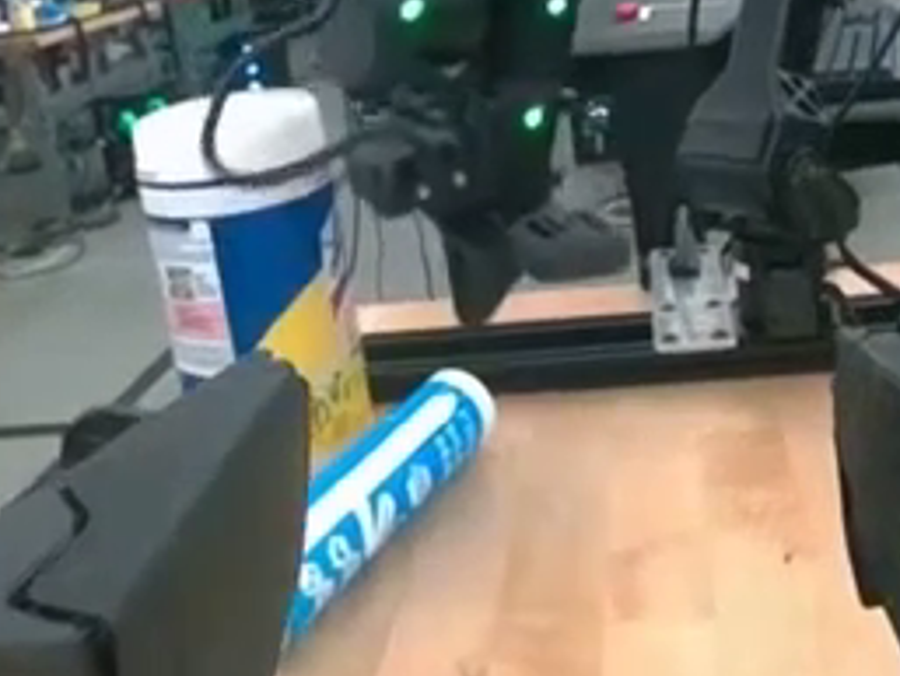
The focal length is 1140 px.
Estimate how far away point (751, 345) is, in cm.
69.5
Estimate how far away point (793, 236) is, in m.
0.674
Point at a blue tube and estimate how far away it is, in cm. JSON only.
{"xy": [372, 488], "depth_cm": 54.4}
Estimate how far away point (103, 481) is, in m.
0.075
